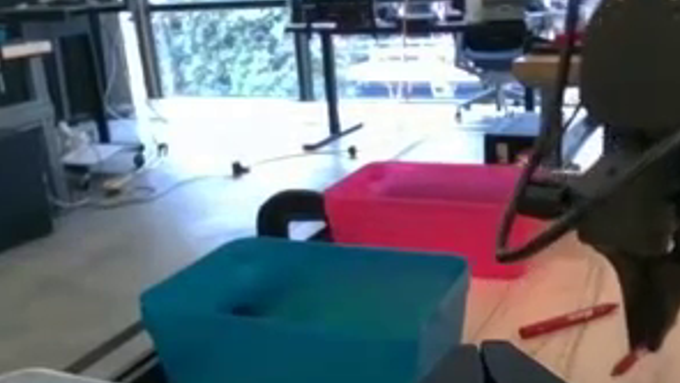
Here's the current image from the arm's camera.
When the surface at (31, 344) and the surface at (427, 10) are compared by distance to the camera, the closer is the surface at (31, 344).
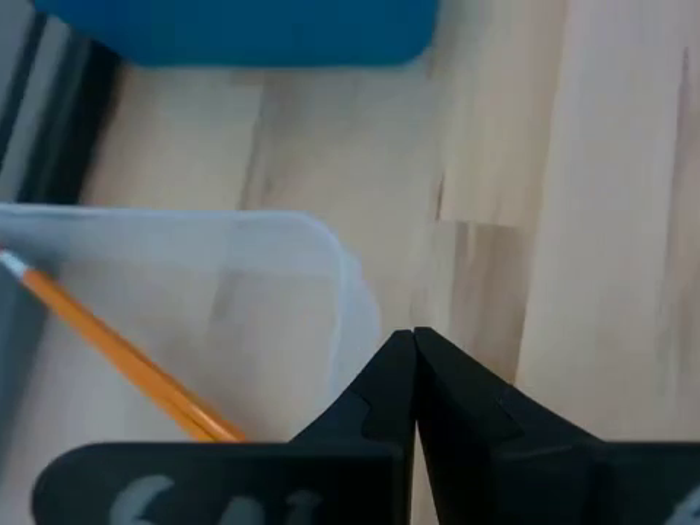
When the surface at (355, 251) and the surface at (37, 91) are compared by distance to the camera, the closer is the surface at (355, 251).
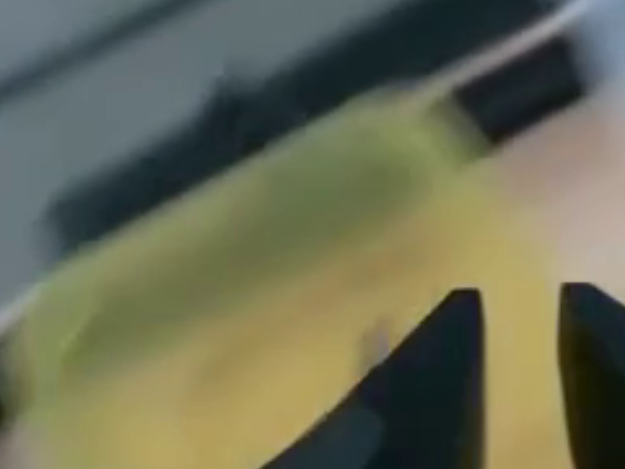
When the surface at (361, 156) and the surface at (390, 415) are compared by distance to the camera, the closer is the surface at (390, 415).
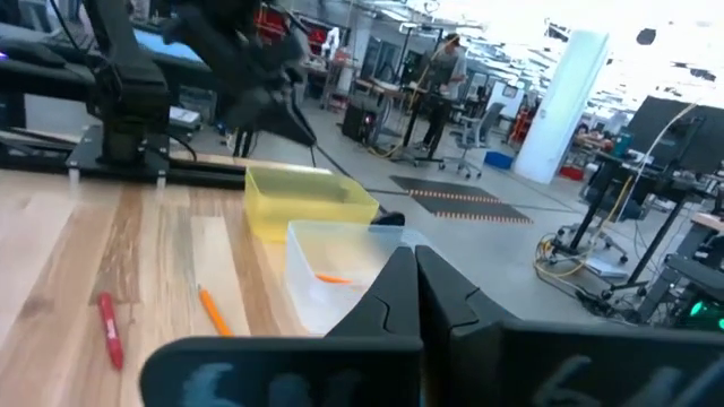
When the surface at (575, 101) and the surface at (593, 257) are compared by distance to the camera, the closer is the surface at (593, 257).
